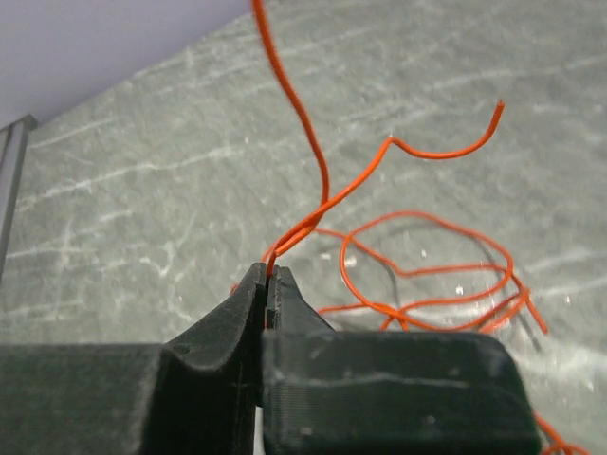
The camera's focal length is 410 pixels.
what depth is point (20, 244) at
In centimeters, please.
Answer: 28.8 cm
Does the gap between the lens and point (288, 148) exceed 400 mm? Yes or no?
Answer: no
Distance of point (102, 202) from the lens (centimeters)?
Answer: 28.6 cm
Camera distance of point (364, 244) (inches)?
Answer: 7.8 in
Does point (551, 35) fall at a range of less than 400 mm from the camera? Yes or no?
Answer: yes
